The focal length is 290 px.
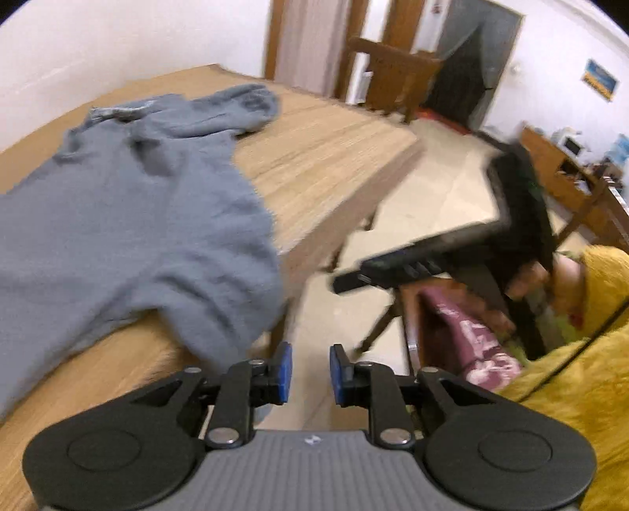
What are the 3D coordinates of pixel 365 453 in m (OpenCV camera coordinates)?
(0.011, 0.036, 0.053)

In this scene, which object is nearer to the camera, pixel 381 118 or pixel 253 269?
pixel 253 269

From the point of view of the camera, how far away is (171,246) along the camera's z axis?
0.891 feet

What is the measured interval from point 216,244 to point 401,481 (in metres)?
0.27

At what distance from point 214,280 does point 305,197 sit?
0.671ft

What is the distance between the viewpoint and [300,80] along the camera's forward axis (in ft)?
5.07

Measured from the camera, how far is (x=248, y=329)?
27.8cm

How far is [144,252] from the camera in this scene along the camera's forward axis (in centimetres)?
26.5

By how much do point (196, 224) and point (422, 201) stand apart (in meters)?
1.86

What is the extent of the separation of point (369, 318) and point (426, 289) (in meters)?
0.52

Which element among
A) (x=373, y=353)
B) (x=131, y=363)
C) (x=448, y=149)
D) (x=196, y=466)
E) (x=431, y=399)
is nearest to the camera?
(x=196, y=466)

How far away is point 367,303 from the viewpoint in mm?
1228

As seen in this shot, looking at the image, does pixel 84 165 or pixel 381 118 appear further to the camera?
pixel 381 118

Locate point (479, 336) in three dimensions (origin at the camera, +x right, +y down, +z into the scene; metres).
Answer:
(0.365, 0.122, 0.572)

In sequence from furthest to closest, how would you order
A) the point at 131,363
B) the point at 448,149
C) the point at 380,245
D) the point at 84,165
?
the point at 448,149 > the point at 380,245 > the point at 84,165 > the point at 131,363

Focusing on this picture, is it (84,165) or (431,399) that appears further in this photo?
(84,165)

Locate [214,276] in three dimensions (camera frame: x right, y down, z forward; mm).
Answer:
(-90, -5, 256)

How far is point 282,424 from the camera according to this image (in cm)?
88.6

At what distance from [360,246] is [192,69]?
112.4cm

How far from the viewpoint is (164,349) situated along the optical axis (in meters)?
0.23

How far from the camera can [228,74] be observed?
2.555ft

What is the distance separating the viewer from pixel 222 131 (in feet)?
1.42

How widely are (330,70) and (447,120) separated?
8.767ft
